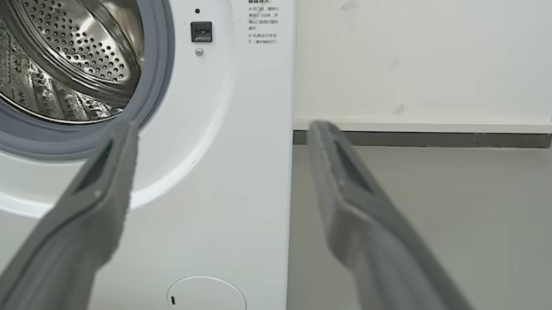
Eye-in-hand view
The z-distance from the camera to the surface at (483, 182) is 1052 millimetres.
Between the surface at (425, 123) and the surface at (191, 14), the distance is 833 millimetres.
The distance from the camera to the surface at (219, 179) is 520 millimetres.
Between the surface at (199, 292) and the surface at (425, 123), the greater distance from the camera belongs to the surface at (425, 123).
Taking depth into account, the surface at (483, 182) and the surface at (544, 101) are 264 millimetres apart.
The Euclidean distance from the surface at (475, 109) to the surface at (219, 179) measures 818 millimetres.
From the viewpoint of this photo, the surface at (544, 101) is 1114 millimetres away.
